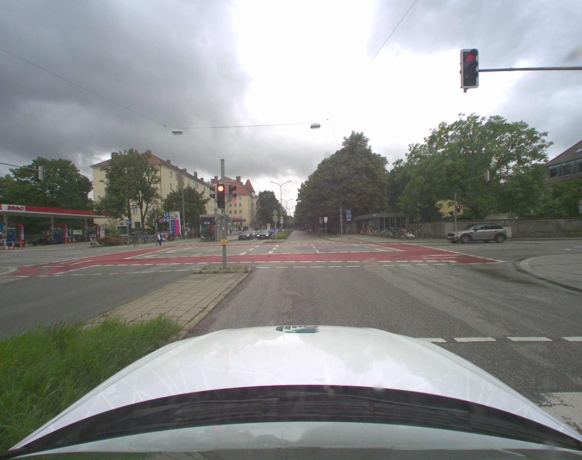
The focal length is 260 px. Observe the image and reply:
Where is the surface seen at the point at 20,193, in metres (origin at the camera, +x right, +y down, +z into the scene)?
(-56.86, -7.50, 55.27)

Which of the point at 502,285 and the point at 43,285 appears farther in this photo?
the point at 43,285

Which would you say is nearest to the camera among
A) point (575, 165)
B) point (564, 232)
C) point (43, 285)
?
point (43, 285)

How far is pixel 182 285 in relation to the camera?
6.87 metres

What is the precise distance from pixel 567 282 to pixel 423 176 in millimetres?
21956

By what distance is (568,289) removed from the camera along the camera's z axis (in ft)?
19.8

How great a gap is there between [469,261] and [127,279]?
1293 centimetres

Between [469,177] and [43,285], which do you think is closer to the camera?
[43,285]

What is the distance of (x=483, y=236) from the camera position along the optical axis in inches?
812

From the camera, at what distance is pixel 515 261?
33.3 ft

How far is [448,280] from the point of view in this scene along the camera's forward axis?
715 cm

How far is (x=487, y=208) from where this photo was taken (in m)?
26.0

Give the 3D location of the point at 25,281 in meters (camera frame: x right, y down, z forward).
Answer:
(-9.48, 1.81, 9.45)

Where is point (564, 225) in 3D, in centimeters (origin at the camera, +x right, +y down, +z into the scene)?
(2727, -48, 2569)

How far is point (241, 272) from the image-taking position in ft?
29.0

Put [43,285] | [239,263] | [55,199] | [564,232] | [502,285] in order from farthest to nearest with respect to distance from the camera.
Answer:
[55,199]
[564,232]
[239,263]
[43,285]
[502,285]

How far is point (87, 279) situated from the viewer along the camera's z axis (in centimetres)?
921

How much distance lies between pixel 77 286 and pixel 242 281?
511 centimetres

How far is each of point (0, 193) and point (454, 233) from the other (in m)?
92.2

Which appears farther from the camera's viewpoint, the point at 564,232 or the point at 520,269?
the point at 564,232

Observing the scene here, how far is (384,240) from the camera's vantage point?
87.9 ft

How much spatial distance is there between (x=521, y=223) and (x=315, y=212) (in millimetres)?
29337

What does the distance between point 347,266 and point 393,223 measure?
3263cm
